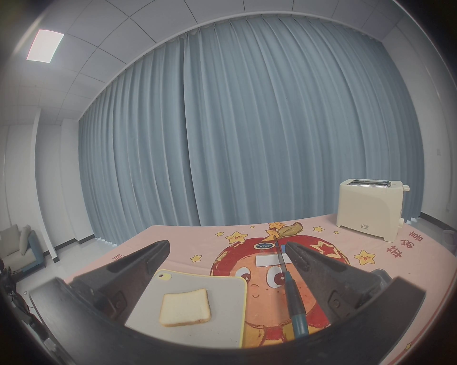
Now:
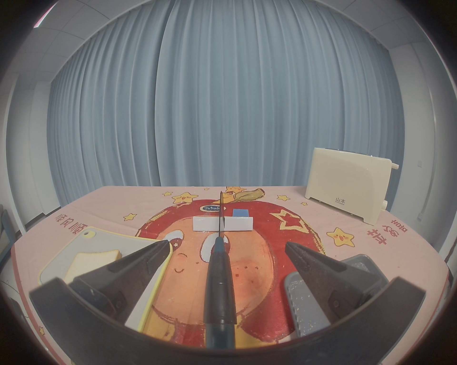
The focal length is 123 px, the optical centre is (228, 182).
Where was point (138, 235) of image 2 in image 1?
[213, 274]
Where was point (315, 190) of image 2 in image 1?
[343, 219]
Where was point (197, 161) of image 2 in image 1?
[232, 195]
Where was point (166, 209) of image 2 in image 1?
[225, 250]
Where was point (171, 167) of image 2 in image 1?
[208, 202]
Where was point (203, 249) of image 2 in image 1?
[268, 279]
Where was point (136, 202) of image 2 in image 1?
[195, 243]
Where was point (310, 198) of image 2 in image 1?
[340, 226]
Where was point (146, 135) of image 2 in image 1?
[182, 175]
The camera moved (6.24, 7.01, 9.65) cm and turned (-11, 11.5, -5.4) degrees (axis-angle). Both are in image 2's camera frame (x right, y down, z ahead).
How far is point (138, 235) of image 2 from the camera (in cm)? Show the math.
Same point in image 1: (213, 274)
Lens distortion: too large to triangulate
Estimated depth ≈ 20.3 cm
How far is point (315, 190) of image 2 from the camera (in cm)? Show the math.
Same point in image 1: (343, 219)
Lens distortion: too large to triangulate
Estimated depth ≈ 31.9 cm
